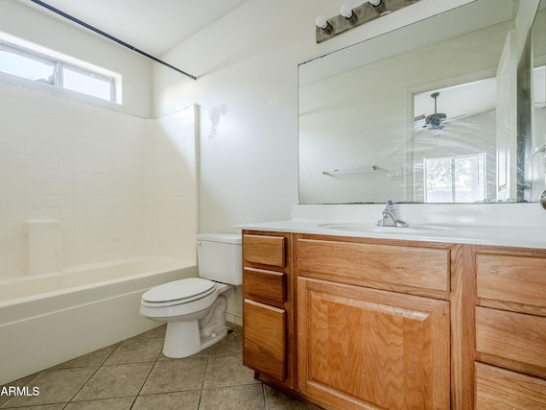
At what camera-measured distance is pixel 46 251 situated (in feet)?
7.27

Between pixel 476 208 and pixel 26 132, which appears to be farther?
pixel 26 132

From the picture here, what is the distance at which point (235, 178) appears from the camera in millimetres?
2150

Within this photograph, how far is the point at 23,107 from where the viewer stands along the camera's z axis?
84.8 inches

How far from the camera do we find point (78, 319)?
178 centimetres

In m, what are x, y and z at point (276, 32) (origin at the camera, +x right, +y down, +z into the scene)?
(0.03, -1.23, 1.90)

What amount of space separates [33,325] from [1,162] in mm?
1302

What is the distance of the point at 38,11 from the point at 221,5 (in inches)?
58.8

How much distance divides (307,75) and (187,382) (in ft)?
6.53

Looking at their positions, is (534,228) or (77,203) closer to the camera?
(534,228)

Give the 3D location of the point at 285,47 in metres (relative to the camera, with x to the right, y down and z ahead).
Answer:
(0.09, -1.10, 1.86)

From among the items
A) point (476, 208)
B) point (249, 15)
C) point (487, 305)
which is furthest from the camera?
point (249, 15)

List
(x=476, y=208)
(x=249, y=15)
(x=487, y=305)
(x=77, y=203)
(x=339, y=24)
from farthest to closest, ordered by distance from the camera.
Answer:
(x=77, y=203), (x=249, y=15), (x=339, y=24), (x=476, y=208), (x=487, y=305)

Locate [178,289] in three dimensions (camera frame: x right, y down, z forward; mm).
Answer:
(-616, 554, 1766)

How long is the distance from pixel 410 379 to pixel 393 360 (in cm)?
7

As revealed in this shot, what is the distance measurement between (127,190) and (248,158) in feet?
5.02

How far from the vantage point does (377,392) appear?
995mm

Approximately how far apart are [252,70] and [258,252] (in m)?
1.43

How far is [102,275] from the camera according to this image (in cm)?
251

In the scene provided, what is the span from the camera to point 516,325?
75cm

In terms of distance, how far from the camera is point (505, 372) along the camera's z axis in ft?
2.51

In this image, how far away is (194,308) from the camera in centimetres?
167

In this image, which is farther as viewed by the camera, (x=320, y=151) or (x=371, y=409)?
(x=320, y=151)
